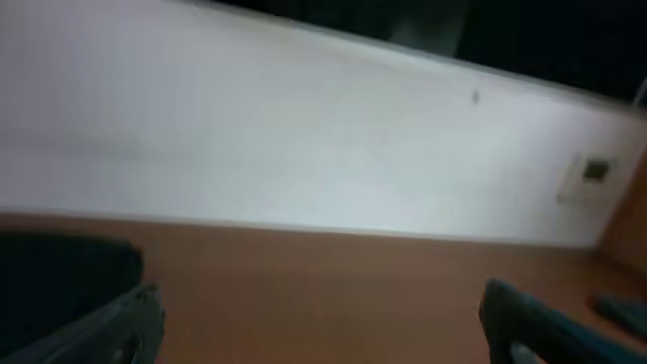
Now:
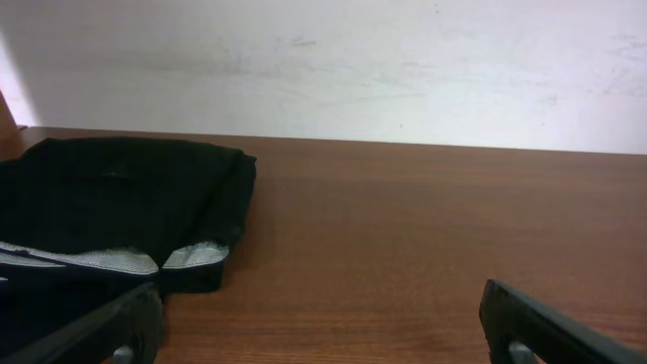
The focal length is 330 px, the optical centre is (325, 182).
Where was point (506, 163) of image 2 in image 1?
[381, 249]
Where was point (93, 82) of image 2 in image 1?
out of view
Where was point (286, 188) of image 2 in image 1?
[176, 281]
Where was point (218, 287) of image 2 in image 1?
out of view
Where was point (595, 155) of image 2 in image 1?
[447, 240]
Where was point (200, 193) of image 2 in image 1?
[77, 302]
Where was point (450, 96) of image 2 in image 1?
[335, 190]
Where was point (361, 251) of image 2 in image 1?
[245, 349]
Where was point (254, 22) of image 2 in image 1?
[156, 115]
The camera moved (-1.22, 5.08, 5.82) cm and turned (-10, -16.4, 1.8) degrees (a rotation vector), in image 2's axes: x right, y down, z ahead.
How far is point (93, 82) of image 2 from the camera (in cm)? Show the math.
Same point in image 1: out of view, so can't triangulate
Depth by eye ≈ 58.7 cm
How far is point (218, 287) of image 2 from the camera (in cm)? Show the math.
Same point in image 1: out of view, so can't triangulate
Depth by eye ≈ 30.5 cm
